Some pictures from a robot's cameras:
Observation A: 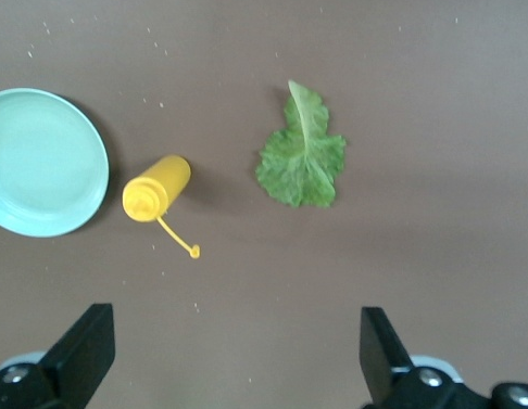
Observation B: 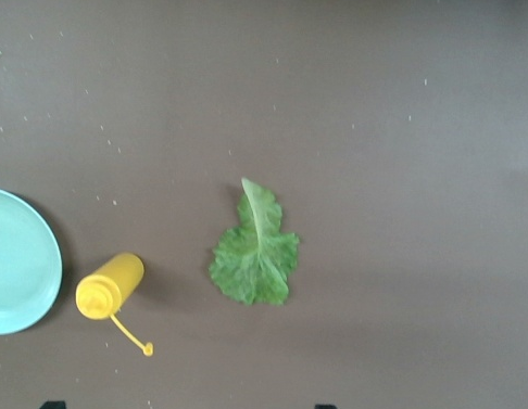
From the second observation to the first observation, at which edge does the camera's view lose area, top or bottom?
top

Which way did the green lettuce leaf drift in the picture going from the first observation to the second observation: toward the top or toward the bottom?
toward the bottom

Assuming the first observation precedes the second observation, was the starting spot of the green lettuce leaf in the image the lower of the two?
no

